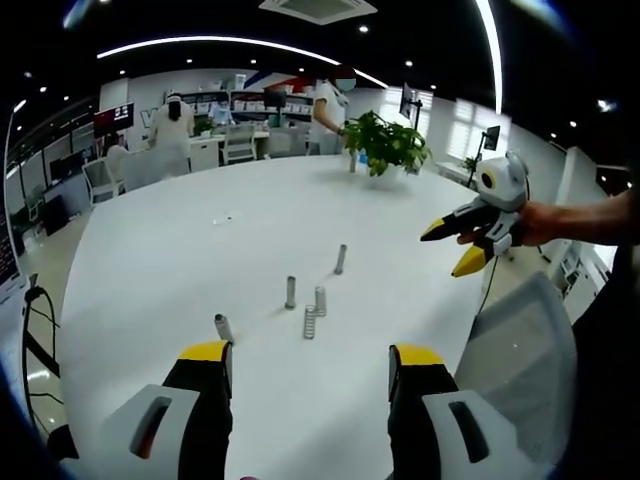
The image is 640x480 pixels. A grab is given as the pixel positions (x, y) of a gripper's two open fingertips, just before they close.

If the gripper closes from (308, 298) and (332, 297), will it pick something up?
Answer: Yes

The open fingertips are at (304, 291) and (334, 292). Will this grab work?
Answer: Yes

